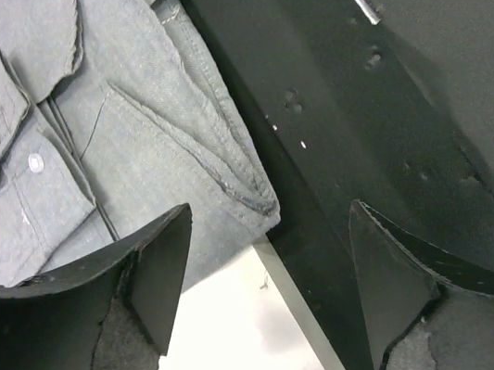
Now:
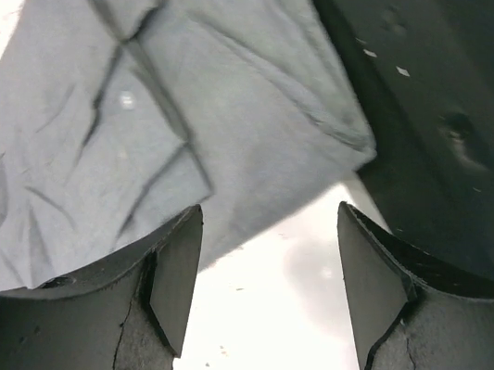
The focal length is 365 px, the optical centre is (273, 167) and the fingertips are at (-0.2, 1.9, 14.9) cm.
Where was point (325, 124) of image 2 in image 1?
[235, 191]
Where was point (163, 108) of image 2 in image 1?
[74, 171]
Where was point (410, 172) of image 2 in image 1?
[313, 235]
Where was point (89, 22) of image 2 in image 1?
out of view
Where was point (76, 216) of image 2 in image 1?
out of view
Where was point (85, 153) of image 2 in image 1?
out of view
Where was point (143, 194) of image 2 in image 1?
[45, 262]
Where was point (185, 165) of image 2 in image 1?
[95, 231]
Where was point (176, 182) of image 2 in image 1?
[84, 248]
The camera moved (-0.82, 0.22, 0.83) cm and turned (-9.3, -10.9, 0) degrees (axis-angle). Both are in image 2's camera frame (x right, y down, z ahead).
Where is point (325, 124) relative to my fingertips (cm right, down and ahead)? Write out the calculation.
Match in image 1: (235, 191)
Lens distortion: small
With the camera's turn undone = (235, 191) rotated by (9.3, 10.9, 0) degrees = (305, 131)
Parallax in x = 305 - 325 = -20 px
Pixels from centre = 305 - 273 = 32 px
Depth = (focal length * move right - pixels from centre * move ahead) / parallax = (365 * (-0.82) - 32 * 0.83) / (-20) = (-299.3 - 26.56) / (-20) = -325.86 / (-20) = 16.3 cm
Right of the camera = (x - centre x) * depth / focal length = (325 - 273) * 16.3 / 365 = 2.3 cm
Down from the camera = (y - centre y) * depth / focal length = (124 - 167) * 16.3 / 365 = -1.9 cm
From the fingertips = (right, down, depth) - fingertips = (2.3, -1.9, 16.3) - (-0.2, 1.9, 14.9) = (2.5, -3.8, 1.4) cm
Between the fingers? no
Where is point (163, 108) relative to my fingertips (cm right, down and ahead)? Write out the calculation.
Match in image 1: (74, 171)
Lens distortion: small
With the camera's turn undone = (74, 171) rotated by (9.3, 10.9, 0) degrees = (155, 113)
Parallax in x = 155 - 163 = -8 px, too small to triangulate
Estimated depth: about 20.3 cm
Right of the camera = (x - centre x) * depth / focal length = (163 - 273) * 20.3 / 365 = -6.1 cm
Down from the camera = (y - centre y) * depth / focal length = (108 - 167) * 20.3 / 365 = -3.3 cm
From the fingertips = (right, down, depth) - fingertips = (-6.1, -3.3, 20.3) - (-0.2, 1.9, 14.9) = (-5.9, -5.2, 5.4) cm
Between the fingers? no
